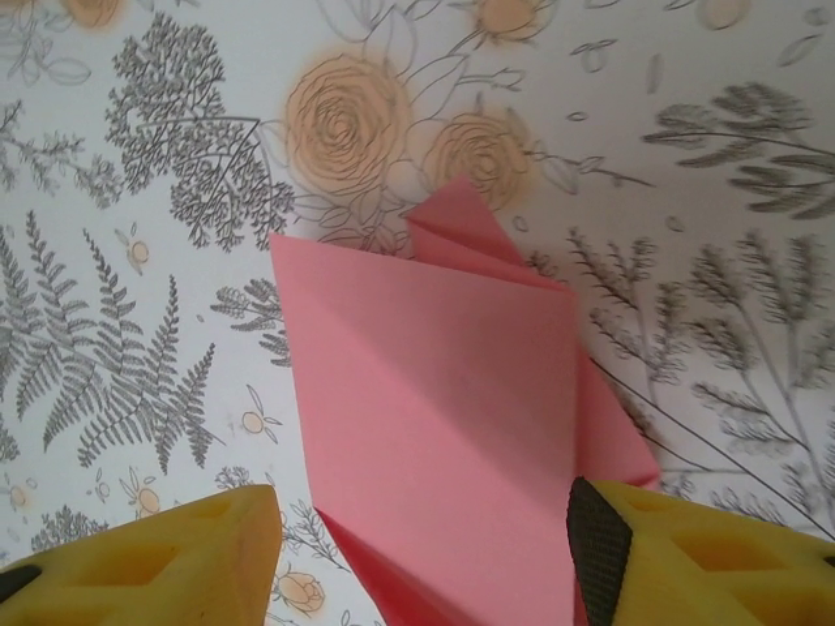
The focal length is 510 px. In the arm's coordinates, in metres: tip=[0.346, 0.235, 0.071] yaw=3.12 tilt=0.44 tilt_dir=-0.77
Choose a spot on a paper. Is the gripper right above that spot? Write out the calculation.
Paper: pixel (457, 420)
Going straight down, the gripper lands at: (486, 414)
Error right in the picture ≈ -0.009 m
Error up in the picture ≈ -0.002 m
Picture right, in the arm's axes = (cos(yaw), sin(yaw)) = (cos(3.12), sin(3.12)) = (-1.000, 0.022)
Picture up, in the arm's axes = (-sin(yaw), cos(yaw)) = (-0.022, -1.000)
Move = error right × picture right + error up × picture up = -0.009 × (-1.000, 0.022) + (-0.002) × (-0.022, -1.000) = (0.009, 0.002) m
Target = tip + move = (0.346, 0.235) + (0.009, 0.002) = (0.355, 0.237) m
Length of the move = √(0.009² + 0.002²) = 0.009 m
Lined up (within 0.02 m)? 0.009 < 0.02, so yes
